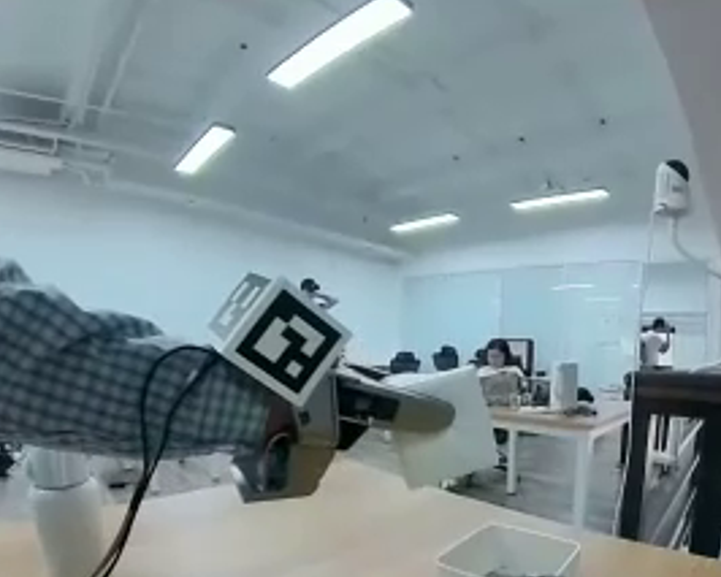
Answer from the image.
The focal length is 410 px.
- What's the distance from my viewpoint to the spot at pixel 456,293? (Unit: feet)
- 20.8 ft
- Seen from the camera, which is farther off, the spot at pixel 708,180 or the spot at pixel 445,255?
- the spot at pixel 445,255
- Which is closer: the spot at pixel 592,423, the spot at pixel 641,55?
- the spot at pixel 592,423
- How far off is the spot at pixel 223,442 from whoever took this picture? (Unit: feet)
- 1.0 ft
